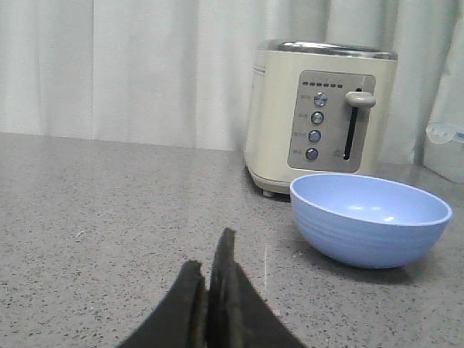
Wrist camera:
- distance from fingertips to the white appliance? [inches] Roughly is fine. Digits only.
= 16
